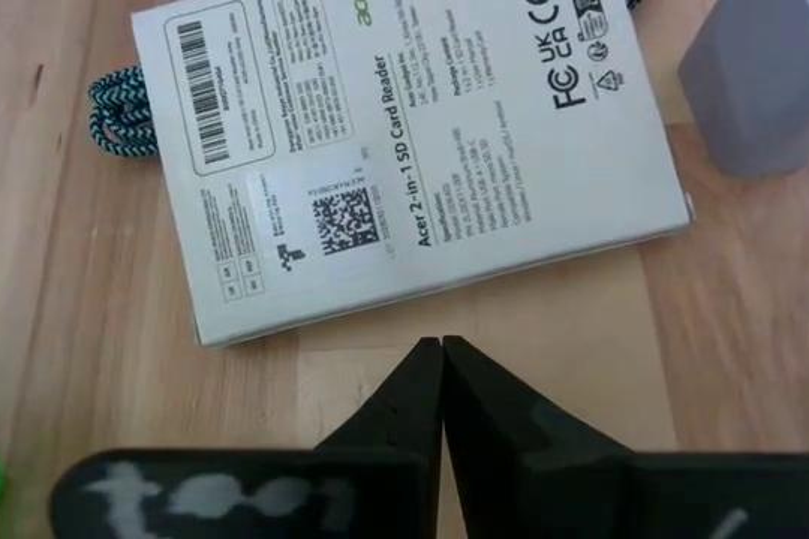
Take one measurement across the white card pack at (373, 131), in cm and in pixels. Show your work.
Real size ≈ 11.2 cm
Endpoints: (167, 180), (642, 68)
Size in the image = √((642 - 167)² + (180 - 68)²) = 488 px
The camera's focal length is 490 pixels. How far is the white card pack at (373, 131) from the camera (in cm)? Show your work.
Distance from the camera = focal length × real size / size in the image = 490 × 11.2 / 488 = 11.2 cm
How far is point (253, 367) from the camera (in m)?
0.122
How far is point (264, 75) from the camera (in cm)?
11.4
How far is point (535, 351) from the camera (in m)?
0.116
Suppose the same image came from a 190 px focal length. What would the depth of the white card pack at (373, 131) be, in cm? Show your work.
Distance from the camera = focal length × real size / size in the image = 190 × 11.2 / 488 = 4.4 cm
